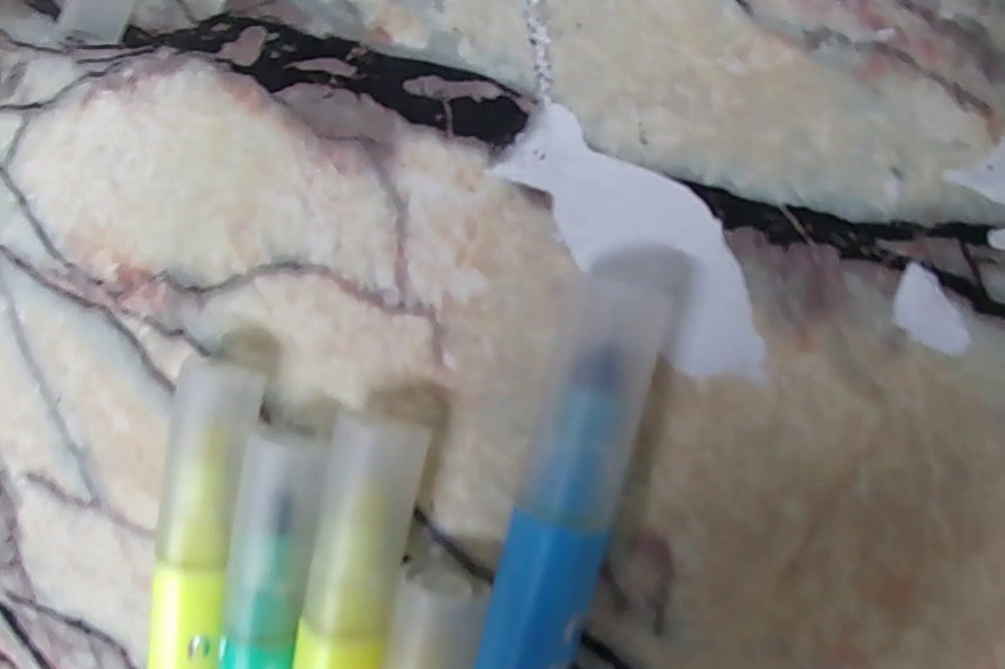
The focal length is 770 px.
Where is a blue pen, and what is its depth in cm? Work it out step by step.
Pixel: (623, 303)
Endpoints: (494, 586), (585, 614)
Apparent size = √((585 − 494)² + (614 − 586)²) = 95 px
Physical size ≈ 1.4 cm
Depth = focal length × physical size ÷ apparent size = 770 × 1.4 ÷ 95 = 11.3 cm
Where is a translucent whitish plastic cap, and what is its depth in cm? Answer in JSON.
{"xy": [436, 628], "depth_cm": 11.7}
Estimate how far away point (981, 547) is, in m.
0.110
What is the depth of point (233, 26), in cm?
12.2
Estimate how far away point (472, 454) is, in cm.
12.3
